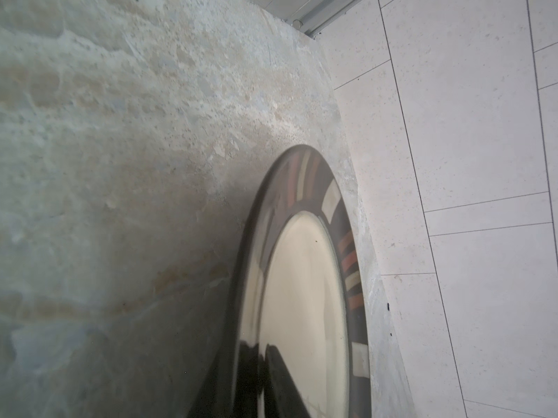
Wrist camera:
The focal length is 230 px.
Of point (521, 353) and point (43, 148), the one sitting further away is point (521, 353).
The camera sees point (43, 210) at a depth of 6.3 cm.
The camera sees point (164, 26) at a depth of 11.8 cm.
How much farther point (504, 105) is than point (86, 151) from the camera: 25.2 cm.
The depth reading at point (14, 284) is 5.4 cm.
